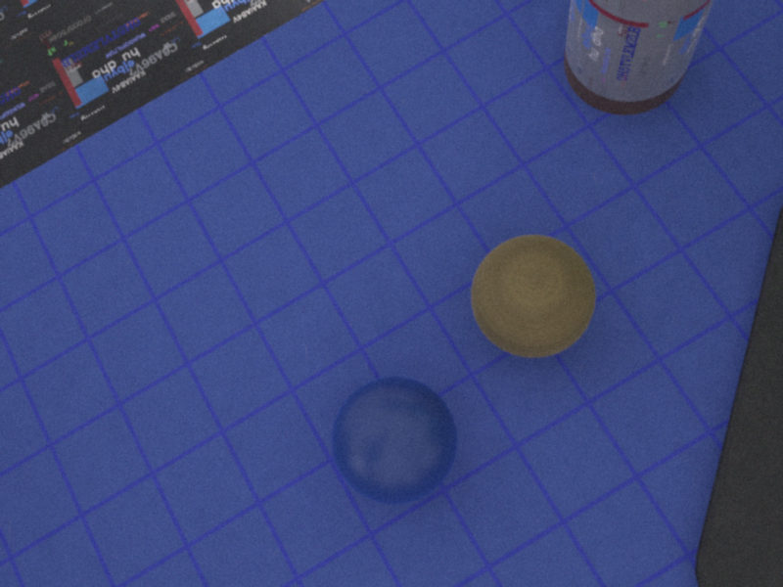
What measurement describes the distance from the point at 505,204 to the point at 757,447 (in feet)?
0.54

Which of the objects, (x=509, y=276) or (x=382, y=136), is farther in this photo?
(x=382, y=136)

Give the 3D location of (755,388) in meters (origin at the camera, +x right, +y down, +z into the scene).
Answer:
(0.165, 0.043, 0.399)

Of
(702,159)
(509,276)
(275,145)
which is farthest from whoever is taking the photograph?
(275,145)

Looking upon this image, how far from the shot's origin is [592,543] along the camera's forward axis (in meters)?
0.40

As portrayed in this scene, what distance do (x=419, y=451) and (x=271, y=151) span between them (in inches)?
7.60

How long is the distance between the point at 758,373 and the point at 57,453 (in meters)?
0.34

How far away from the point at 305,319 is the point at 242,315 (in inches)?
1.32

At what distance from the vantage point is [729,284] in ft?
1.39

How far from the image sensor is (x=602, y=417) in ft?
1.36

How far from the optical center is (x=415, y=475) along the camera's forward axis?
370mm

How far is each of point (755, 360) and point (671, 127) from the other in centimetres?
12.7

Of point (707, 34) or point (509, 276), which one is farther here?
point (707, 34)

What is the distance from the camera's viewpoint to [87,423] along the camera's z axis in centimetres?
44.4

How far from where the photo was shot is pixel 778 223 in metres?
0.42

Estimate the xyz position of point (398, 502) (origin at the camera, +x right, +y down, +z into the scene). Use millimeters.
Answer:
(3, 91, 382)

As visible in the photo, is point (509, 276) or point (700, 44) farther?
point (700, 44)

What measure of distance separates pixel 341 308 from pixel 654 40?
19.3 centimetres

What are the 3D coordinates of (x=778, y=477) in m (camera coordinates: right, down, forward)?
(0.171, 0.082, 0.388)

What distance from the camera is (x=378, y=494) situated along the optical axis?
0.38 m

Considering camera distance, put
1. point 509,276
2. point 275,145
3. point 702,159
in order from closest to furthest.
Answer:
point 509,276
point 702,159
point 275,145

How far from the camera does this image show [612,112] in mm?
453

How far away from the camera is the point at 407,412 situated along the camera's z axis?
0.37 metres
